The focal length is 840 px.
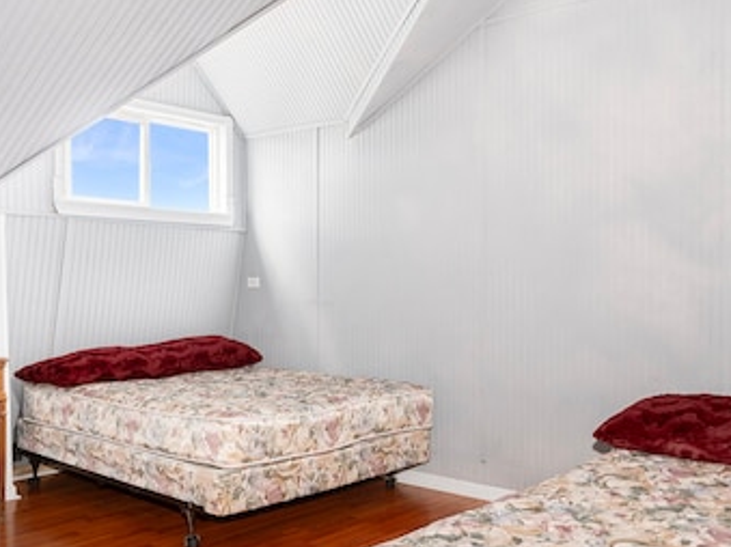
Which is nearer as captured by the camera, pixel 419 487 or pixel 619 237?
pixel 619 237

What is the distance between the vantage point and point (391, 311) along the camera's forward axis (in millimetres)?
4838

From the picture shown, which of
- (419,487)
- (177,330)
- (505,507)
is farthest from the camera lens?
(177,330)

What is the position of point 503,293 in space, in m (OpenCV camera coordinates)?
(0.71, 0.10, 4.28)

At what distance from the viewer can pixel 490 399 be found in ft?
14.3

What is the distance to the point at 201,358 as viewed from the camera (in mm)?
5171

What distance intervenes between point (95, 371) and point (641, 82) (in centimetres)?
323

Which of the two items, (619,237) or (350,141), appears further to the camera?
(350,141)

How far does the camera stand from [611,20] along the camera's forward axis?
3.86 m

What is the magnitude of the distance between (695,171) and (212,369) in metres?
3.08

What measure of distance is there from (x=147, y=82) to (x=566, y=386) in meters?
2.45

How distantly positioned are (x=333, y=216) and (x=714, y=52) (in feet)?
8.05

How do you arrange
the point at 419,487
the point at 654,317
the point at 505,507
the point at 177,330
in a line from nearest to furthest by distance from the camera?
the point at 505,507, the point at 654,317, the point at 419,487, the point at 177,330

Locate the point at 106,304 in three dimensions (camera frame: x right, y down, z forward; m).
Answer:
(-1.56, 0.18, 5.20)

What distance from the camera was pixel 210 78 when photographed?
5536mm

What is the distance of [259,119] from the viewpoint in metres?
5.55

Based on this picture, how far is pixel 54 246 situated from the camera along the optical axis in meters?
4.90

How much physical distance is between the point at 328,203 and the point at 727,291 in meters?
2.51

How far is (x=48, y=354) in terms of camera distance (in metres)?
4.98

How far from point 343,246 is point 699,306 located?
2.21m

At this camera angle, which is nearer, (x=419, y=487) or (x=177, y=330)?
(x=419, y=487)

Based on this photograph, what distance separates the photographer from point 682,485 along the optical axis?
2648 mm

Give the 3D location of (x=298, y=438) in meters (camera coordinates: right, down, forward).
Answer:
(-0.30, 0.74, 3.87)
